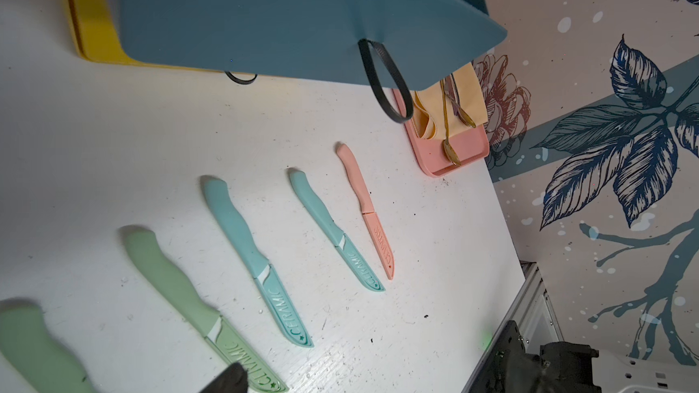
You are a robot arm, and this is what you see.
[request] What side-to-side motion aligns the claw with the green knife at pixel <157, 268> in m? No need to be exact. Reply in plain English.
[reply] Lining my fingers up with the green knife at pixel <157, 268> takes a sideways move of 0.16 m to the left.
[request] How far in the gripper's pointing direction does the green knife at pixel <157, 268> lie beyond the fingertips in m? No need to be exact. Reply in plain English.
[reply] The green knife at pixel <157, 268> lies ahead of the gripper tips, along the gripper axis, by 0.10 m.
